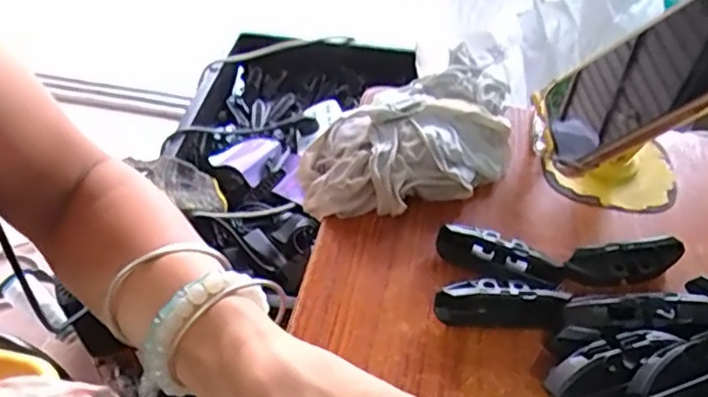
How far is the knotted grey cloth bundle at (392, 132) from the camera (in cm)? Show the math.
Edges: (298, 175), (510, 124)
Actual size ≈ 14.3 cm
Size in pixels = √((510 − 298)² + (175 − 124)²) = 218 px
Focal length ≈ 620 px
Distance from the camera = focal length × actual size ÷ size in pixels = 620 × 14.3 ÷ 218 = 40.7 cm
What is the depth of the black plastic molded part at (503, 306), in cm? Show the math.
Edges: (435, 297), (569, 301)
Actual size ≈ 7.1 cm
Size in pixels = √((569 − 435)² + (301 − 297)²) = 134 px
Distance from the camera = focal length × actual size ÷ size in pixels = 620 × 7.1 ÷ 134 = 32.9 cm
